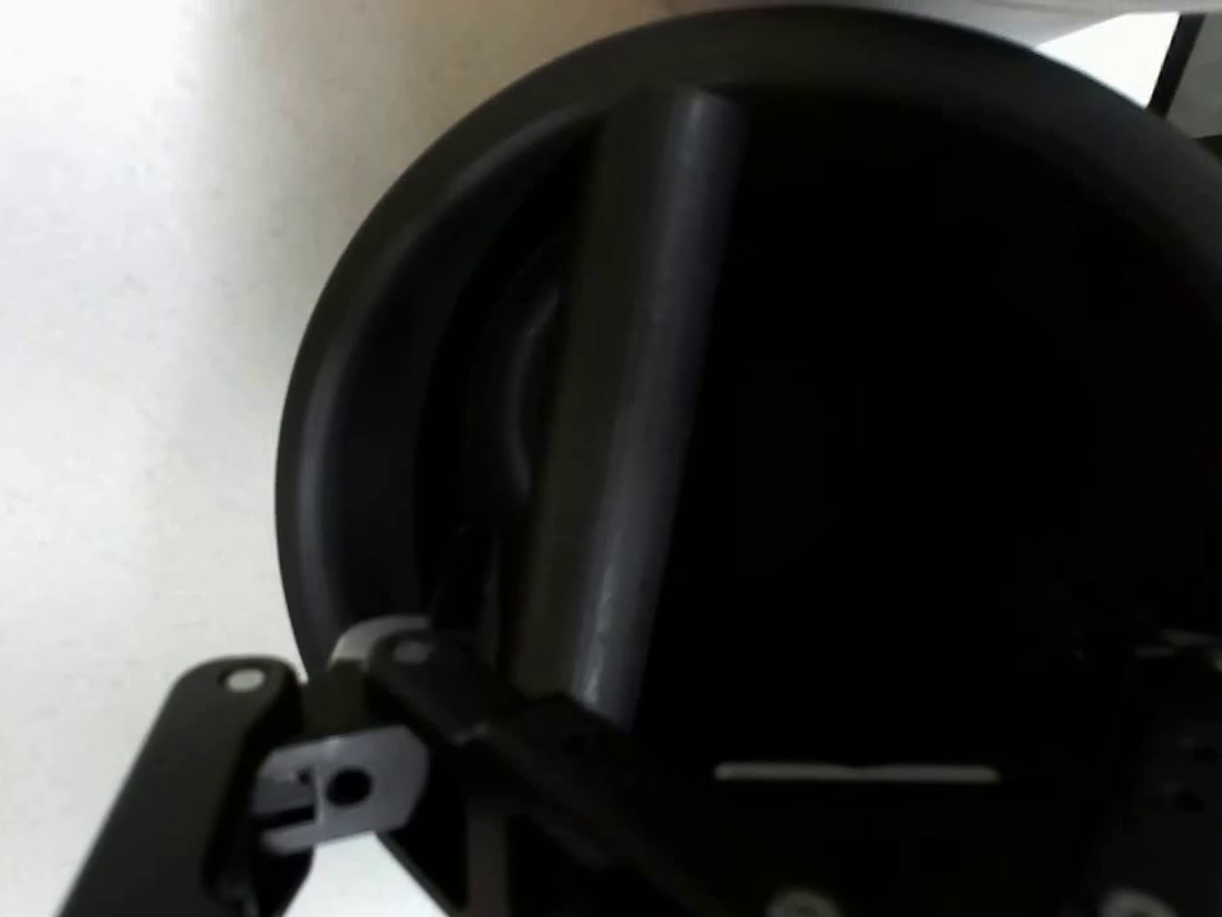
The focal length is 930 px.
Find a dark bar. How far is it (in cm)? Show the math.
Position in the image: (660, 192)
Endpoints: (556, 388), (692, 414)
Span in pixels = sqrt((692 - 556)^2 + (414 - 388)^2) = 138 px
Actual span ≈ 2.4 cm
Depth = focal length * actual span / span in pixels = 930 * 2.4 / 138 = 16.2 cm
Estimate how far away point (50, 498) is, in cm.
32.0
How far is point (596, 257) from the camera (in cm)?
15.5
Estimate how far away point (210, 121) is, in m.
0.287
